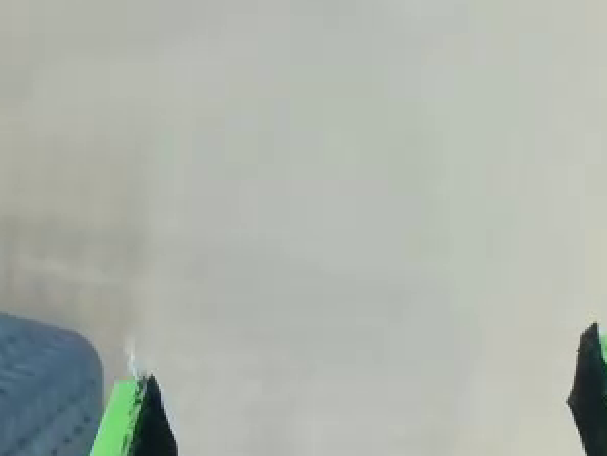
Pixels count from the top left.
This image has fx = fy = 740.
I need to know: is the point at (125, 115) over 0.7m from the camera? Nope.
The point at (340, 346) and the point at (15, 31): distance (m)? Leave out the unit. 0.202
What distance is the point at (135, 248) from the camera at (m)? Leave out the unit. 0.318
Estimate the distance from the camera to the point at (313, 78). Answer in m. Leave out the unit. 0.298
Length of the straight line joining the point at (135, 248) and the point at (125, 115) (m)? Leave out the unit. 0.058
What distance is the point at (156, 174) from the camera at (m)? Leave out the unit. 0.312
